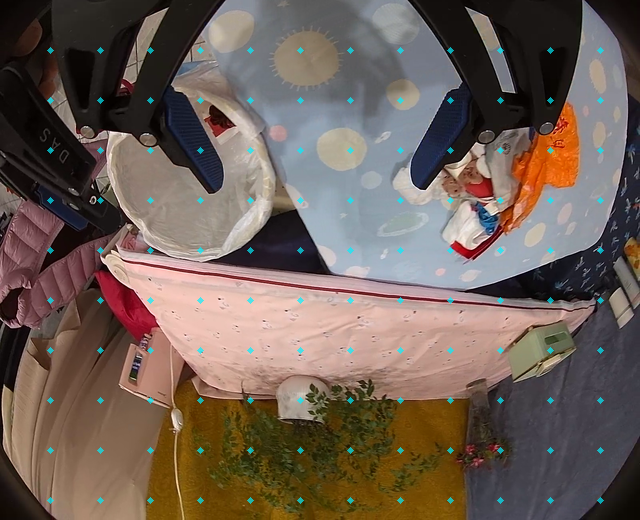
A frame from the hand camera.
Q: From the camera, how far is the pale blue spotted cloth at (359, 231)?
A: 32.9 centimeters
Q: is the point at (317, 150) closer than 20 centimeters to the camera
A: no
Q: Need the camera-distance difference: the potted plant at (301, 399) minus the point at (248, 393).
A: -22.1 centimeters
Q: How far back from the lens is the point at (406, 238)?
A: 33.4 centimeters
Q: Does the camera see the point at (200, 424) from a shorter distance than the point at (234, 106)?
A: no
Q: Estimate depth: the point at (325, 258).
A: 37.9 centimeters
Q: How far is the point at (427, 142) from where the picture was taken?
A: 8.8 centimeters
